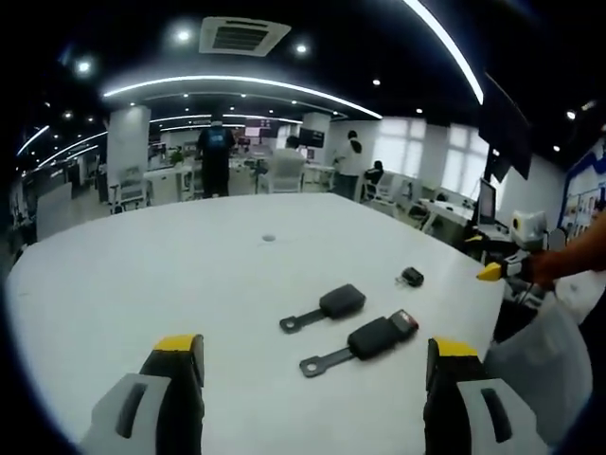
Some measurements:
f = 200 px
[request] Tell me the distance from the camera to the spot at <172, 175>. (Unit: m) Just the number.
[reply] 2.20
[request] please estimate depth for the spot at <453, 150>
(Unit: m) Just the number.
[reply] 3.55
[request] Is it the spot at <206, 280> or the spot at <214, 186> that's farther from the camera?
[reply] spot at <214, 186>
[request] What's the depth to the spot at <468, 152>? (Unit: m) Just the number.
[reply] 3.25
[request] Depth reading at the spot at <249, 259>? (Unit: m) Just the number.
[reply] 0.48
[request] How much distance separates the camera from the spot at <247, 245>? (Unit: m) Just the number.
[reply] 0.54
